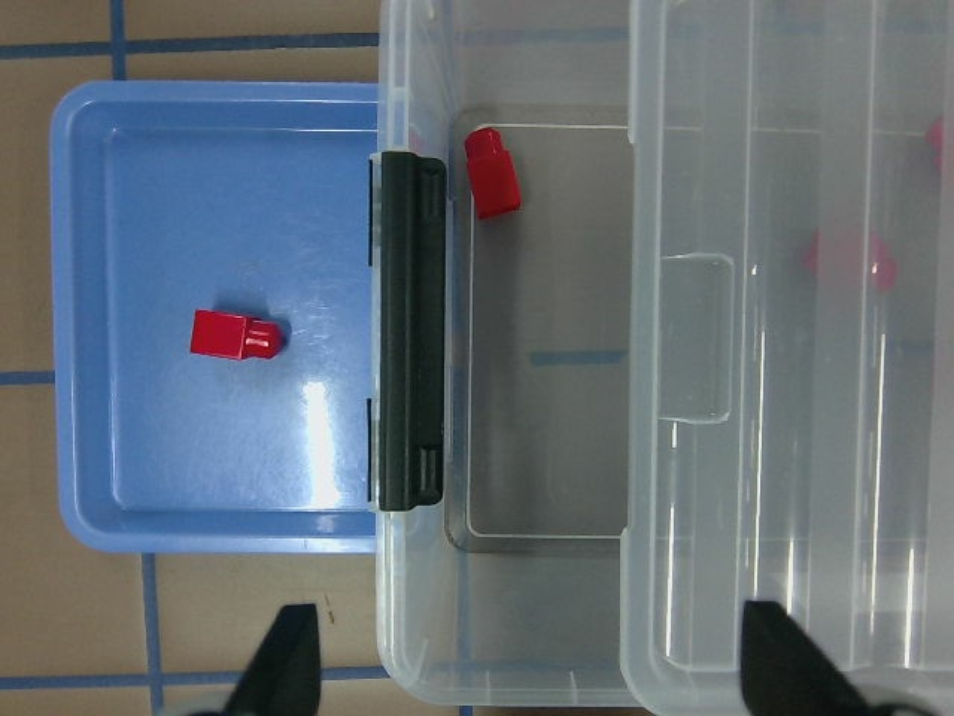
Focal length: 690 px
Q1. how much further forward from fingertips to the blue tray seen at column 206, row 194
Options: 76.3 centimeters | 36.5 centimeters | 159.4 centimeters | 17.5 centimeters
A1. 36.5 centimeters

Q2. Which way is the blue tray, left or right of the gripper jaws?
Options: right | left
A2. left

Q3. In the wrist camera, up or down from the end effector centerline, how far is the blue tray?
Options: down 14.3 centimeters | up 14.3 centimeters
A3. up 14.3 centimeters

